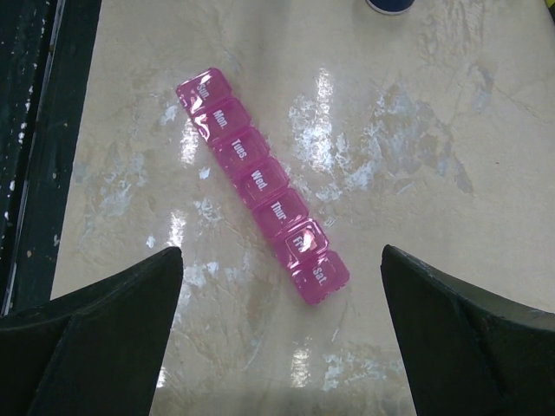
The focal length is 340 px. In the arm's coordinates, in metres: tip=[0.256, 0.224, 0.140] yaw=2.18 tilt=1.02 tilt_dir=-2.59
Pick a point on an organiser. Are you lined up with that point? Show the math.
Organiser: at (220, 119)
Going straight down, the gripper lands at: (269, 257)
Offset right in the picture ~ -0.039 m
Offset up in the picture ~ 0.107 m
Picture right, in the arm's axes = (cos(yaw), sin(yaw)) = (cos(2.18), sin(2.18)) = (-0.572, 0.820)
Picture up, in the arm's axes = (-sin(yaw), cos(yaw)) = (-0.820, -0.572)
Move = offset right * picture right + offset up * picture up = -0.039 * (-0.572, 0.820) + 0.107 * (-0.820, -0.572) = (-0.065, -0.093) m
New position = tip + move = (0.256, 0.224) + (-0.065, -0.093) = (0.191, 0.131) m
Distance to move = sqrt((-0.065)**2 + (-0.093)**2) = 0.113 m
Lined up (within 0.02 m)? 0.113 >= 0.02, so no
